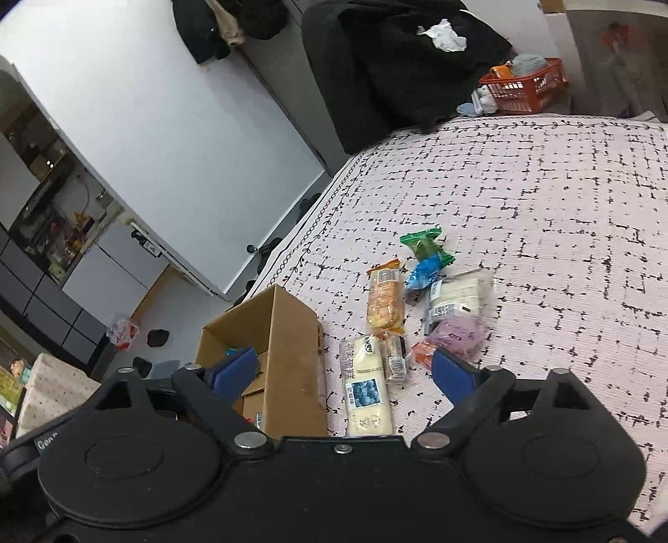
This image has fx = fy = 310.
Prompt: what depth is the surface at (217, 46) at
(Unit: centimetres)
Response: Looks like 102.6 centimetres.

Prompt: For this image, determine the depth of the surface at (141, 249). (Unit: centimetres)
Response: I'd say 214.7 centimetres.

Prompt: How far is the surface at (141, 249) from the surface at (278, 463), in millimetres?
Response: About 2659 millimetres.

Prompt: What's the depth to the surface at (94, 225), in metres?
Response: It's roughly 1.978 metres from the lens.

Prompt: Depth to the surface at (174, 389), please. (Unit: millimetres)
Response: Roughly 77 millimetres.

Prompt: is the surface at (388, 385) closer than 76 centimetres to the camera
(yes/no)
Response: Yes

